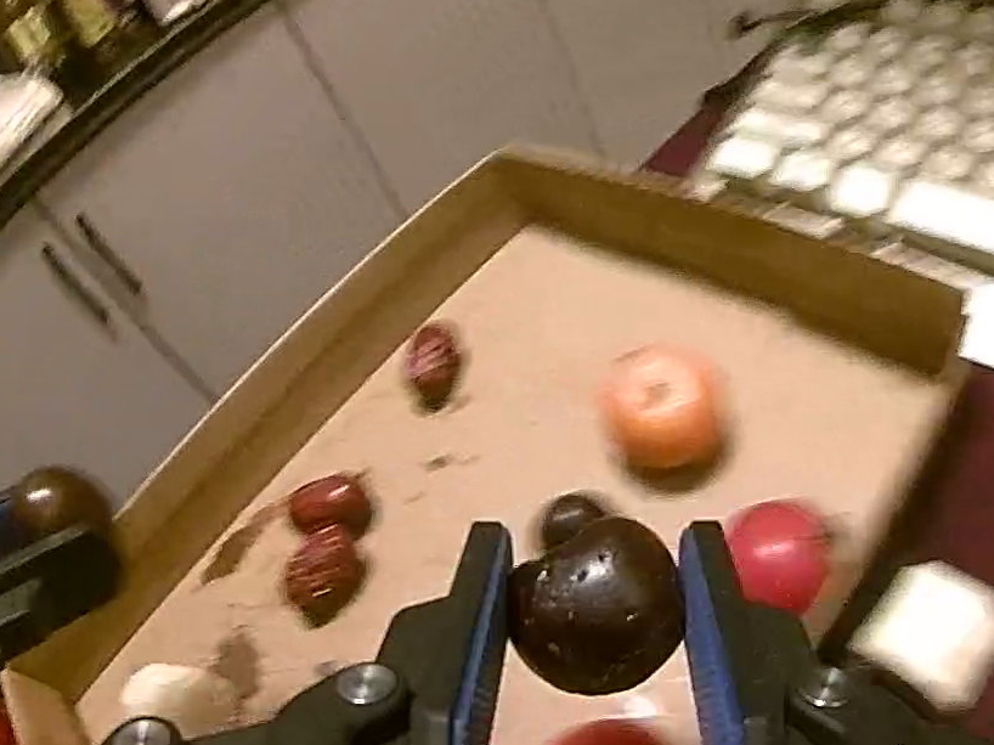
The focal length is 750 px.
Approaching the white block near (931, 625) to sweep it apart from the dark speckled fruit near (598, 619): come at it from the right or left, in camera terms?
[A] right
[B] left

[B]

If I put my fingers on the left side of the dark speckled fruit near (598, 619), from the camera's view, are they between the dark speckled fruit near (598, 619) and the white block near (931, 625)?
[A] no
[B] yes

[A]

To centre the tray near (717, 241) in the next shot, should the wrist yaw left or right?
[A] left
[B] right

[B]

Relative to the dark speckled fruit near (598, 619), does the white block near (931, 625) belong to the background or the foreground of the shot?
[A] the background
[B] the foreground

[A]

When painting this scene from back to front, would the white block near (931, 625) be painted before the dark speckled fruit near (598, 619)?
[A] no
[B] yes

[B]

